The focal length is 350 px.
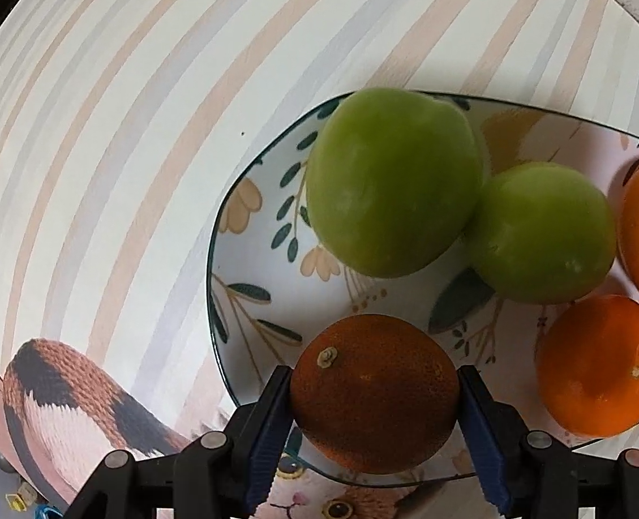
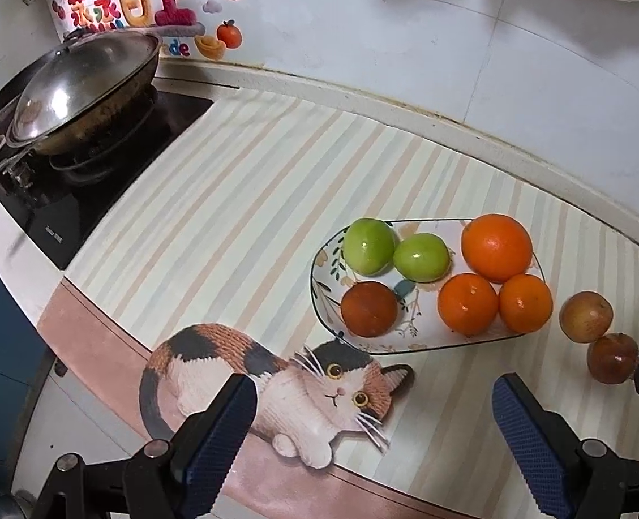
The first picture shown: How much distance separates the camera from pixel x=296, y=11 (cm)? 14.9
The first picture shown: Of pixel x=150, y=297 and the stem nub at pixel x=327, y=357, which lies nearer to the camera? stem nub at pixel x=327, y=357
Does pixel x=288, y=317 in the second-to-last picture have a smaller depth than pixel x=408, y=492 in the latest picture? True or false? True.
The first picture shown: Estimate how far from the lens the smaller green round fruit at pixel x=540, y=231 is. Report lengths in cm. 9.1
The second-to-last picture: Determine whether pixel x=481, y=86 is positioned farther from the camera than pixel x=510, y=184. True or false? True.
